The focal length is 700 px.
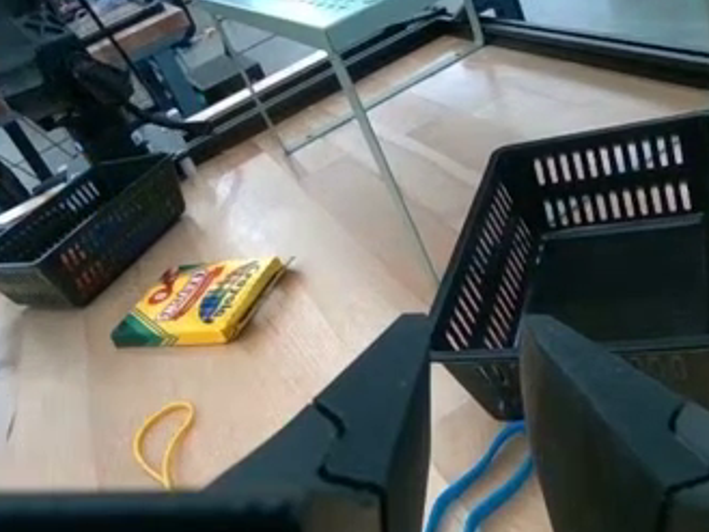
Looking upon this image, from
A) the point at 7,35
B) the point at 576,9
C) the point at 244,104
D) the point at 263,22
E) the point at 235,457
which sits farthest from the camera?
the point at 576,9

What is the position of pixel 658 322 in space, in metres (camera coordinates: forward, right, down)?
(0.293, 0.132, 0.024)

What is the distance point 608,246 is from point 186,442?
0.236m

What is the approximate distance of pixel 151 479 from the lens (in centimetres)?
35.4

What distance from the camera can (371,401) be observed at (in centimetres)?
7.5

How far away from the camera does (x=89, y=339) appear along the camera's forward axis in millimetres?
504

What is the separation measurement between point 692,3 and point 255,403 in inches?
111.34

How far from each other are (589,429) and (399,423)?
0.023 metres

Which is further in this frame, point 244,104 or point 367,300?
point 244,104

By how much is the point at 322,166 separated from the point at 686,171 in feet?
1.068

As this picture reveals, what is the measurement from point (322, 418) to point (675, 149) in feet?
0.995

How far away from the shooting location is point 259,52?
2.632 m

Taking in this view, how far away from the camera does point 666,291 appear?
305mm

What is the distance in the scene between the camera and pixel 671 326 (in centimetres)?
28.8

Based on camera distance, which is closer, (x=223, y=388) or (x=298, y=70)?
(x=223, y=388)

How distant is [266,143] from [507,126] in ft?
0.890

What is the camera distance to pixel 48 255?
0.523 m

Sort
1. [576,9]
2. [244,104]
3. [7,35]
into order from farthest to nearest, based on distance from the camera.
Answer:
1. [576,9]
2. [244,104]
3. [7,35]

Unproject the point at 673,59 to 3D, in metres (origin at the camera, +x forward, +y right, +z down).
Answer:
(0.454, 0.219, -0.142)

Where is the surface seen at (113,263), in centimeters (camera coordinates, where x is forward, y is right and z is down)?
(56.4, -18.6, -0.3)

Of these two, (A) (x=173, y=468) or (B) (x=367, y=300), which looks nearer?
(A) (x=173, y=468)

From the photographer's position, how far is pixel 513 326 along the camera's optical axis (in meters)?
0.325

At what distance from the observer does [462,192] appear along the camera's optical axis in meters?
0.459
